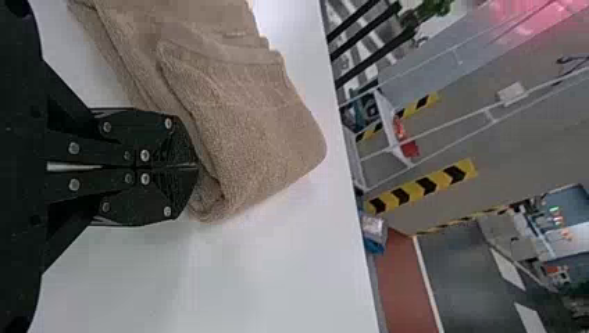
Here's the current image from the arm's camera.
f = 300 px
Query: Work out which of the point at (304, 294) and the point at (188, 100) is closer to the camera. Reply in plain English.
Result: From the camera's viewpoint, the closer of the point at (304, 294) and the point at (188, 100) is the point at (188, 100).
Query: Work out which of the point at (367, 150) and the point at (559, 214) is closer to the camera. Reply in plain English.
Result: From the camera's viewpoint, the closer of the point at (367, 150) and the point at (559, 214) is the point at (367, 150).
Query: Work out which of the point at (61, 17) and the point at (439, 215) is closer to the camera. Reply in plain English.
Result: From the camera's viewpoint, the closer of the point at (61, 17) and the point at (439, 215) is the point at (61, 17).
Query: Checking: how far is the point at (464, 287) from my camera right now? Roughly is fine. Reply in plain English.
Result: The camera sees the point at (464, 287) at a depth of 3.4 metres.
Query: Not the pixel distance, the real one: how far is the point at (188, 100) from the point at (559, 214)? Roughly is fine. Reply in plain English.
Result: Measured point to point, the point at (188, 100) and the point at (559, 214) are 13.9 metres apart.
